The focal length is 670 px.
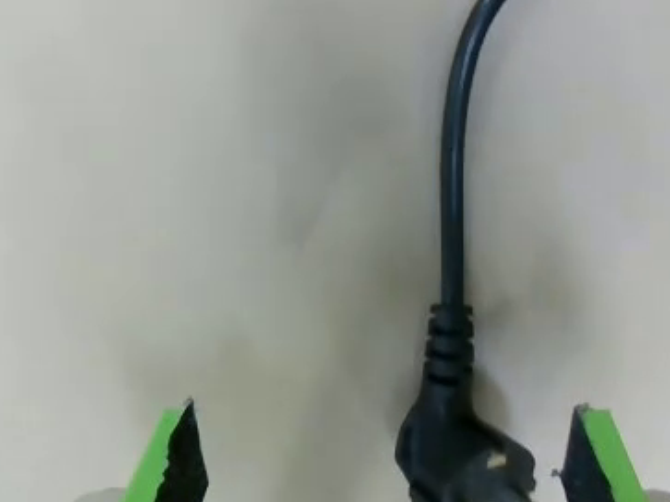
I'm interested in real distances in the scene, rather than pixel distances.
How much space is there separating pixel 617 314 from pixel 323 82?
11.3cm

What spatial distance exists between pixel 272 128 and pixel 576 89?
0.289ft

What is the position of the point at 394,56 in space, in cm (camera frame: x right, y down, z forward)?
(1.6, -5.4, 18.1)

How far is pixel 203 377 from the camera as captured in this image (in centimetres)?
20.5

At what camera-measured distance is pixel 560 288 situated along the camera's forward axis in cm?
19.3

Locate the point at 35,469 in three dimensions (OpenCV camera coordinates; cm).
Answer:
(-10.8, 7.9, 21.7)

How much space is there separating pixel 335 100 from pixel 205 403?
4.00 inches

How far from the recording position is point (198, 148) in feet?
0.622

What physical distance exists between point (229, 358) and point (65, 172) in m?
0.076

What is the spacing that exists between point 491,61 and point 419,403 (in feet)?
0.326

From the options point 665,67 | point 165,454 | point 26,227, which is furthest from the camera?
point 26,227

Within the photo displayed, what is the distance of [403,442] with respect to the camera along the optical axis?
190 mm

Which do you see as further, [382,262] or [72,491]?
[72,491]

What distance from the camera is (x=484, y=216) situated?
0.190 m

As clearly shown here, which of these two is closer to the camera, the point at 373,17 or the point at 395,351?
the point at 373,17

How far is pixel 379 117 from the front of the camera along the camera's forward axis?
0.185 m

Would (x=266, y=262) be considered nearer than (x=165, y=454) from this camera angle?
No

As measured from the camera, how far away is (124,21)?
0.183 metres

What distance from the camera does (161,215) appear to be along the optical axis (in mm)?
194

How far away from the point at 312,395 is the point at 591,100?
122mm

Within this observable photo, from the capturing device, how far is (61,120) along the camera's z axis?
0.190 m

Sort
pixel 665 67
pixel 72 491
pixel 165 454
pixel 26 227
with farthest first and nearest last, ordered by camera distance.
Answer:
pixel 72 491, pixel 26 227, pixel 665 67, pixel 165 454

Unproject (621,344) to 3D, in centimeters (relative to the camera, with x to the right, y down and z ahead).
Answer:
(8.9, 3.0, 19.6)
